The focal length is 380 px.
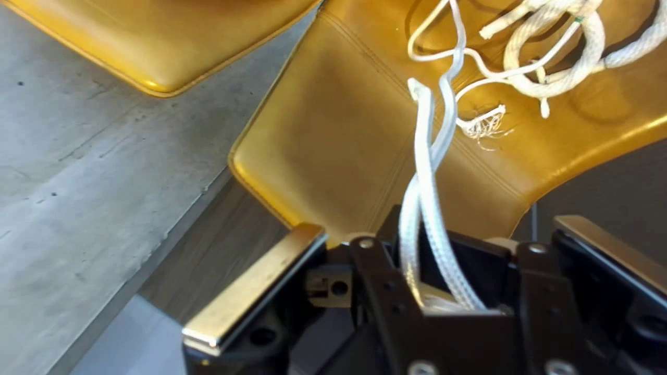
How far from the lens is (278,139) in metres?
0.406

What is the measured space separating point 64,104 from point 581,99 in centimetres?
66.3

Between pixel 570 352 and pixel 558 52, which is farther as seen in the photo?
pixel 558 52

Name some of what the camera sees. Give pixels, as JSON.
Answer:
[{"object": "cord", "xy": [425, 135]}]

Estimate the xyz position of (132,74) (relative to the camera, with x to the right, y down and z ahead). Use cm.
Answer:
(-18.2, -10.3, 34.8)

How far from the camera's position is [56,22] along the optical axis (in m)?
0.341

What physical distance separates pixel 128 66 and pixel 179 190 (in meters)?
0.236

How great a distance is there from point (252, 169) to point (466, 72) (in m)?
0.326

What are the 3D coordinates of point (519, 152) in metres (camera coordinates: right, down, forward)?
(0.271, -0.051, 0.557)

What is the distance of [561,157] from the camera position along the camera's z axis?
0.547m

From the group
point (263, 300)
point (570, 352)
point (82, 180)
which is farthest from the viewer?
point (82, 180)

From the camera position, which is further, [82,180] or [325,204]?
[82,180]

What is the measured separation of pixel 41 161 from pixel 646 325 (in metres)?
0.566

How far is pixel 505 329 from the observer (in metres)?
0.087

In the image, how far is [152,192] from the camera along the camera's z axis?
0.527 metres

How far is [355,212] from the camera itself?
1.403 feet

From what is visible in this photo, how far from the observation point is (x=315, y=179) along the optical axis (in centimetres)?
41.3

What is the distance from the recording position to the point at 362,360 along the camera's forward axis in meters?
0.082
